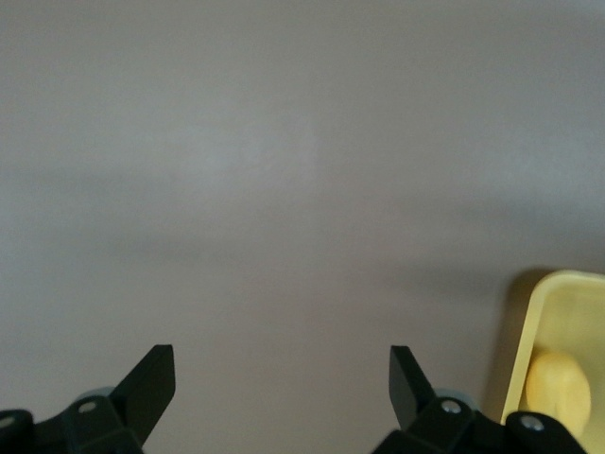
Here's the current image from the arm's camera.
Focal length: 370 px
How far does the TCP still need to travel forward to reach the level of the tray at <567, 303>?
250 mm
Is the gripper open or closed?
The gripper is open, with a wide gap between its two fingers.
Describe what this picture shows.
Two black gripper fingers reach in from the bottom edge over a plain greyish surface, with a yellow container holding a rounded yellow object at the lower right.
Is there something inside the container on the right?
Yes, a rounded yellow object is inside it.
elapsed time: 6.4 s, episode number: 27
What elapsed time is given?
6.4 s
